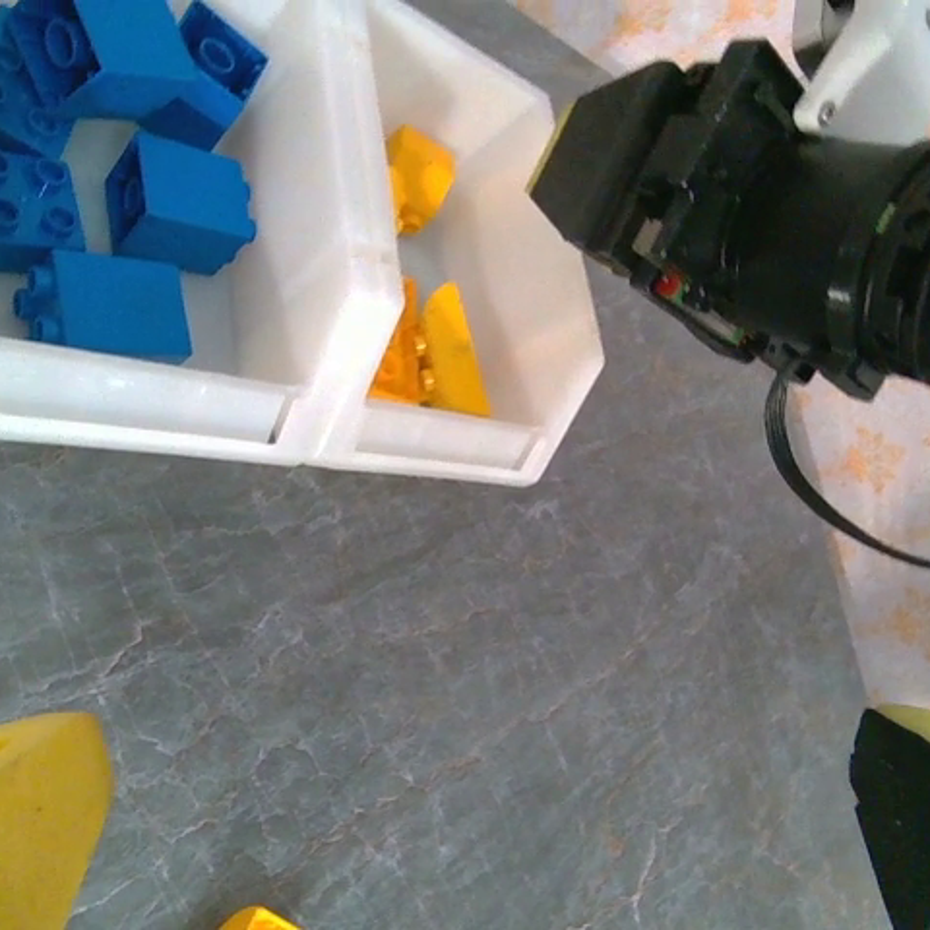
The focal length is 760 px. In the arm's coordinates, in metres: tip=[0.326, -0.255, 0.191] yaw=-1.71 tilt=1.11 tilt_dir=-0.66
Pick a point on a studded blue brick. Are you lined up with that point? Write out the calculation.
Studded blue brick: pixel (107, 305)
Where the gripper would land if lowered straight down: (32, 787)
Offset right in the picture: about -0.020 m, after correcting for the viewing angle (in raw pixels, the point is right of the landing spot)
Offset up in the picture: about 0.133 m
Picture right, in the arm's axes = (cos(yaw), sin(yaw)) = (cos(-1.71), sin(-1.71)) = (-0.139, -0.990)
Picture up, in the arm's axes = (-sin(yaw), cos(yaw)) = (0.990, -0.139)
Move = offset right * picture right + offset up * picture up = -0.020 * (-0.139, -0.990) + 0.133 * (0.990, -0.139) = (0.134, 0.001) m
Target = tip + move = (0.326, -0.255) + (0.134, 0.001) = (0.460, -0.254) m
Distance to move = sqrt(0.134^2 + 0.001^2) = 0.134 m
Lined up (within 0.02 m)? 0.134 >= 0.02, so no
